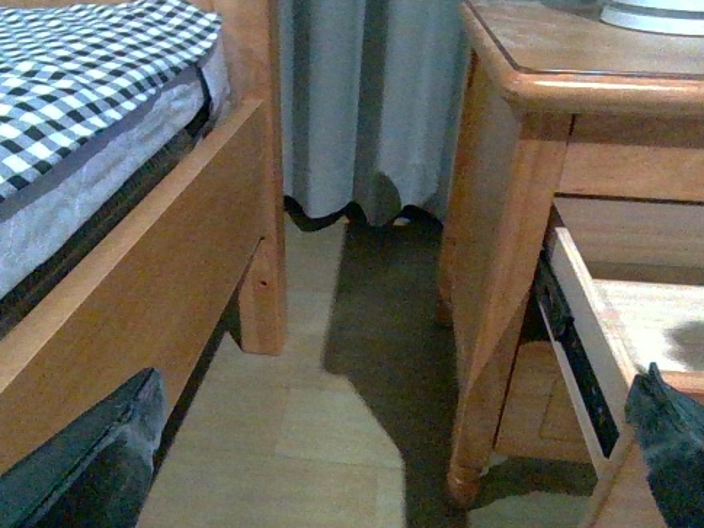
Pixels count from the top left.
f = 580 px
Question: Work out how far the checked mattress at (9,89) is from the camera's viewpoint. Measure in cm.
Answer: It's 33.6 centimeters away.

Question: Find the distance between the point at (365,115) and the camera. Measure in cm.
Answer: Its depth is about 100.9 centimeters.

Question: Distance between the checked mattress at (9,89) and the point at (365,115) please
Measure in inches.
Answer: Approximately 28.6 inches.

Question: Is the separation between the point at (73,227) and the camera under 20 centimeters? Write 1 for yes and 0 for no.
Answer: 0

